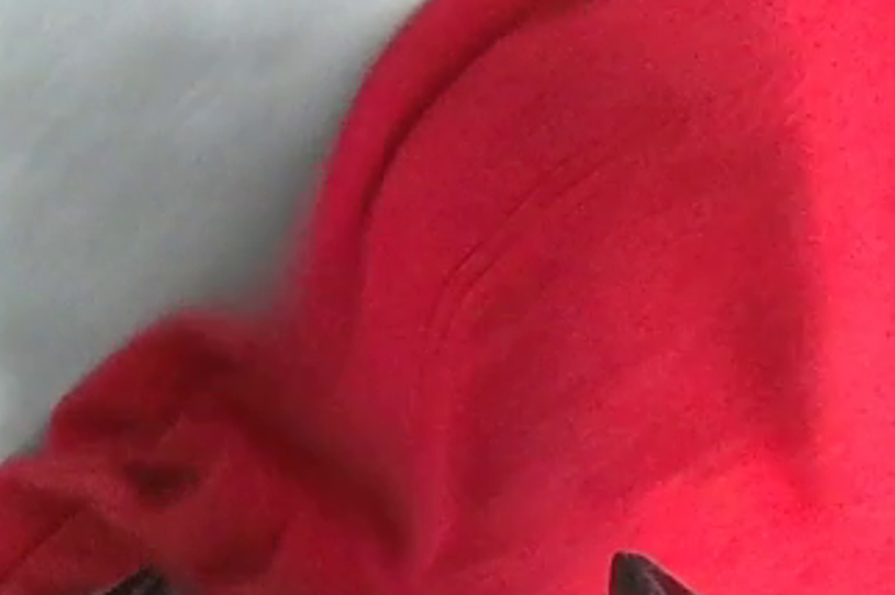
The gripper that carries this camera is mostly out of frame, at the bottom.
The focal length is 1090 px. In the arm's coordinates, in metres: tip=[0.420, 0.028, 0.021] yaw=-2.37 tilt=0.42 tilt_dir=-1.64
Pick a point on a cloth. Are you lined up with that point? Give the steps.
Cloth: pixel (829, 229)
Spot straight below the gripper: (394, 553)
Offset right in the image ≈ 0.059 m
Offset up in the image ≈ 0.042 m
Image right, in the arm's axes = (cos(yaw), sin(yaw)) = (cos(-2.37), sin(-2.37)) = (-0.717, -0.697)
Image up, in the arm's axes = (-sin(yaw), cos(yaw)) = (0.697, -0.717)
Move = offset right * image right + offset up * image up = 0.059 * (-0.717, -0.697) + 0.042 * (0.697, -0.717) = (-0.013, -0.071) m
Goal = tip + move = (0.420, 0.028) + (-0.013, -0.071) = (0.407, -0.043) m
Distance to move = sqrt((-0.013)^2 + (-0.071)^2) = 0.072 m
Lined up (within 0.02 m)? 0.072 >= 0.02, so no
